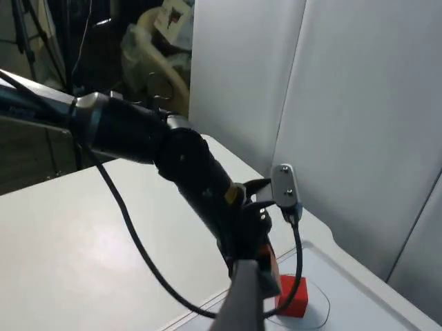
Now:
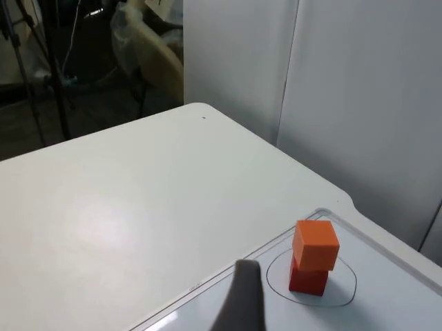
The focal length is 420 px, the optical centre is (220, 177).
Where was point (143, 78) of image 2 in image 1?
[148, 95]
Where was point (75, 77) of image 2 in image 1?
[82, 87]
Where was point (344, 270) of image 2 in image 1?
[320, 297]
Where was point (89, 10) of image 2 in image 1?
[98, 19]
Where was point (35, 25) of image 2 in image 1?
[48, 38]
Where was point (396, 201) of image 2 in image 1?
[369, 237]
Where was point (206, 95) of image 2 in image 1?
[208, 126]
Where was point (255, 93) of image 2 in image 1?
[253, 130]
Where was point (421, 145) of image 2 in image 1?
[390, 193]
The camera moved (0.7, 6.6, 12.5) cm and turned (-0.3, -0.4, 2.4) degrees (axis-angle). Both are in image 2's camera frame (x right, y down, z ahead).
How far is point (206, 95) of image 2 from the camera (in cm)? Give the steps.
In image 1: (208, 126)
Lens distortion: small
Corrected for the turn = (208, 126) rotated by (0.3, 0.4, -2.4) degrees = (209, 124)
Shift in y = 124 − 95 = 29 px
Pixels from centre = 124 − 177 = -53 px
Depth = (focal length × move down − pixels from centre × move ahead) / shift = (420 × 6.6 − (-53) × 12.5) / 29 = (2772 − (-662.5)) / 29 = 3434.5 / 29 = 118.4 cm
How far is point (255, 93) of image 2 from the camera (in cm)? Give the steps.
In image 1: (253, 130)
Lens distortion: small
Corrected for the turn = (253, 130) rotated by (0.3, 0.4, -2.4) degrees = (254, 126)
Shift in y = 126 − 93 = 33 px
Pixels from centre = 126 − 177 = -51 px
Depth = (focal length × move down − pixels from centre × move ahead) / shift = (420 × 6.6 − (-51) × 12.5) / 33 = (2772 − (-637.5)) / 33 = 3409.5 / 33 = 103.3 cm
